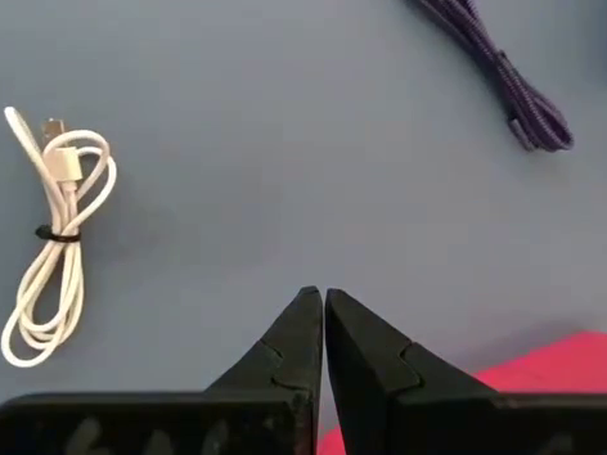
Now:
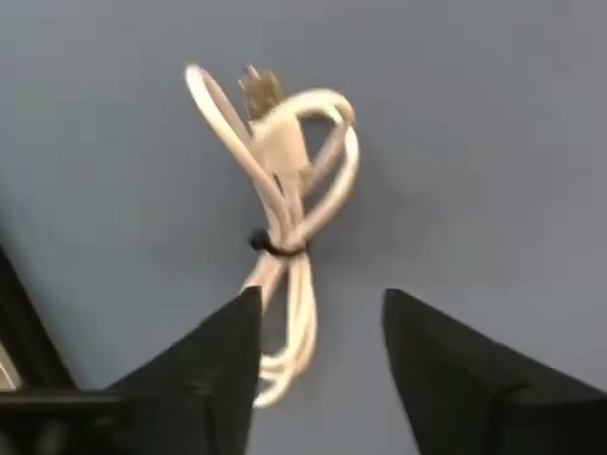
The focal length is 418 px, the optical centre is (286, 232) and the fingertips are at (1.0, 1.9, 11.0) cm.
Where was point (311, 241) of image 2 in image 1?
[82, 231]
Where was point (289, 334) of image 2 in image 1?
[60, 305]
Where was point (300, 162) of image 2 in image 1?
[76, 175]
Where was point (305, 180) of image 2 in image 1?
[79, 189]
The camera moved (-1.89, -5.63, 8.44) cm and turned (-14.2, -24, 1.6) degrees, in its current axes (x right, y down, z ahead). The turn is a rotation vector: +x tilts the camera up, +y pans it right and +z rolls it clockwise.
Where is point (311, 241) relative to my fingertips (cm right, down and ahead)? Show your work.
In image 1: (82, 231)
Lens distortion: small
Without the rotation = (82, 231) rotated by (14.2, 24, -1.6) degrees = (268, 132)
Shift in y = 132 - 241 = -109 px
Pixels from centre = 132 - 232 = -100 px
Depth = (focal length * move down - pixels from centre * move ahead) / shift = (418 * (-5.63) - (-100) * 8.44) / (-109) = (-2353.34 - (-844)) / (-109) = -1509.34 / (-109) = 13.8 cm
Right of the camera = (x - centre x) * depth / focal length = (311 - 286) * 13.8 / 418 = 0.8 cm
Down from the camera = (y - centre y) * depth / focal length = (241 - 232) * 13.8 / 418 = 0.3 cm
From the fingertips = (right, down, depth) - fingertips = (0.8, 0.3, 13.8) - (1.0, 1.9, 11.0) = (-0.2, -1.6, 2.8) cm
Is that point where the fingertips would close? no
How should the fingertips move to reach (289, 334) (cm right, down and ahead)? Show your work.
In image 1: (60, 305)
Lens distortion: small
Without the rotation = (60, 305) rotated by (14.2, 24, -1.6) degrees = (256, 200)
Shift in y = 200 - 334 = -134 px
Pixels from centre = 200 - 232 = -32 px
Depth = (focal length * move down - pixels from centre * move ahead) / shift = (418 * (-5.63) - (-32) * 8.44) / (-134) = (-2353.34 - (-270.08)) / (-134) = -2083.26 / (-134) = 15.5 cm
Right of the camera = (x - centre x) * depth / focal length = (289 - 286) * 15.5 / 418 = 0.1 cm
Down from the camera = (y - centre y) * depth / focal length = (334 - 232) * 15.5 / 418 = 3.8 cm
From the fingertips = (right, down, depth) - fingertips = (0.1, 3.8, 15.5) - (1.0, 1.9, 11.0) = (-0.9, 1.9, 4.5) cm
Is that point where the fingertips would close? no
